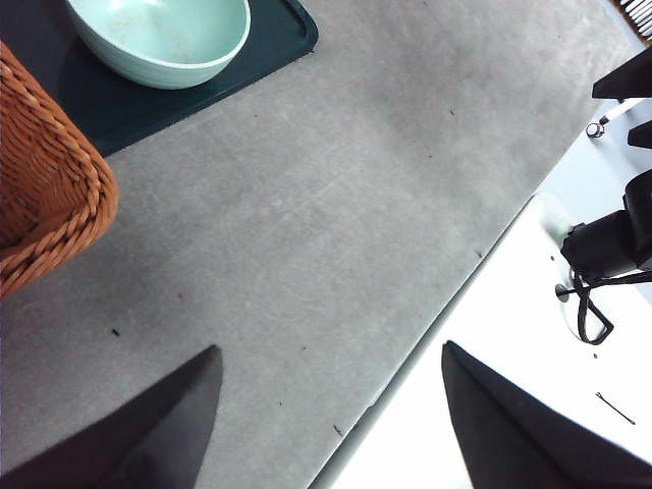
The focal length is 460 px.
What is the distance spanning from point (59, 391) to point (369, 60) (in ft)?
1.275

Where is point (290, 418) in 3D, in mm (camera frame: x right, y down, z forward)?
(-28, 115, 307)

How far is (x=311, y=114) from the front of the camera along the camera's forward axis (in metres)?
0.408

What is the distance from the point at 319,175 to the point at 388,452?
0.220m

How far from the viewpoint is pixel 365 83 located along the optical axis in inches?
17.86

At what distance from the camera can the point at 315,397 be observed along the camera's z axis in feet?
1.049

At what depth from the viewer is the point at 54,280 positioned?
271mm

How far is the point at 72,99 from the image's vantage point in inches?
12.19

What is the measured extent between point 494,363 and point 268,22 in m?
0.362

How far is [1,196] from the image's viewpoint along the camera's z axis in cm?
26.6

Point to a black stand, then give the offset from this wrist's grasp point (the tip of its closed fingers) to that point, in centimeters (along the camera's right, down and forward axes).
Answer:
[601, 246], offset (26.6, -2.9, 34.0)

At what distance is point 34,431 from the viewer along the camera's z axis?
0.796 ft

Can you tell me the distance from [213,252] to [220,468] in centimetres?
13.7

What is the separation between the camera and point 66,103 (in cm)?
30.7

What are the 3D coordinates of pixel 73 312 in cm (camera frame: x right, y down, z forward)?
(-15.1, 3.9, 27.0)

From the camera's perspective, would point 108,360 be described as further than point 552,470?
Yes

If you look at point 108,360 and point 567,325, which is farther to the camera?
point 567,325

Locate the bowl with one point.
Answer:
(164, 42)
